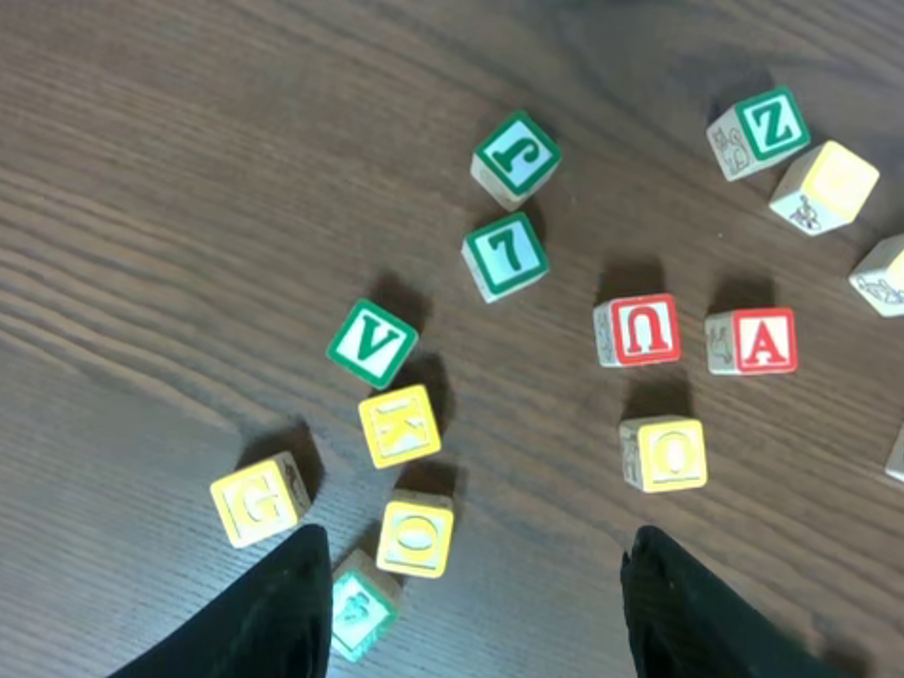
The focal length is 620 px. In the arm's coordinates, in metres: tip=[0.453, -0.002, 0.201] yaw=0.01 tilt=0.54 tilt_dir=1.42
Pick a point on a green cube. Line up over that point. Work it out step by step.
Green cube: at (375, 339)
Going straight down, the gripper lands at: (433, 451)
Offset right in the image: about -0.026 m
Offset up in the image: about 0.048 m
Image right, in the arm's axes = (cos(yaw), sin(yaw)) = (cos(0.01), sin(0.01)) = (1.000, 0.010)
Image up, in the arm's axes = (-sin(yaw), cos(yaw)) = (-0.010, 1.000)
Move = offset right * image right + offset up * image up = -0.026 * (1.000, 0.010) + 0.048 * (-0.010, 1.000) = (-0.026, 0.048) m
New position = tip + move = (0.453, -0.002) + (-0.026, 0.048) = (0.427, 0.046) m
Distance to move = sqrt((-0.026)^2 + 0.048^2) = 0.055 m
Lined up before moving (within 0.02 m)? 0.055 >= 0.02, so no
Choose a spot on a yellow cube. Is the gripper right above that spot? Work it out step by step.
Yellow cube: at (396, 412)
Going straight down, the gripper lands at: (433, 451)
Offset right in the image: about -0.016 m
Offset up in the image: about 0.017 m
Image right, in the arm's axes = (cos(yaw), sin(yaw)) = (cos(0.01), sin(0.01)) = (1.000, 0.010)
Image up, in the arm's axes = (-sin(yaw), cos(yaw)) = (-0.010, 1.000)
Move = offset right * image right + offset up * image up = -0.016 * (1.000, 0.010) + 0.017 * (-0.010, 1.000) = (-0.016, 0.017) m
New position = tip + move = (0.453, -0.002) + (-0.016, 0.017) = (0.437, 0.015) m
Distance to move = sqrt((-0.016)^2 + 0.017^2) = 0.023 m
Lined up (within 0.02 m)? 0.023 >= 0.02, so no
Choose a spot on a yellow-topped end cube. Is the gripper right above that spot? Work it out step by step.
Yellow-topped end cube: at (663, 438)
Going straight down, the gripper lands at: (433, 451)
Offset right in the image: about 0.103 m
Offset up in the image: about 0.006 m
Image right, in the arm's axes = (cos(yaw), sin(yaw)) = (cos(0.01), sin(0.01)) = (1.000, 0.010)
Image up, in the arm's axes = (-sin(yaw), cos(yaw)) = (-0.010, 1.000)
Move = offset right * image right + offset up * image up = 0.103 * (1.000, 0.010) + 0.006 * (-0.010, 1.000) = (0.103, 0.007) m
New position = tip + move = (0.453, -0.002) + (0.103, 0.007) = (0.556, 0.005) m
Distance to move = sqrt(0.103^2 + 0.007^2) = 0.103 m
Lined up (within 0.02 m)? 0.103 >= 0.02, so no
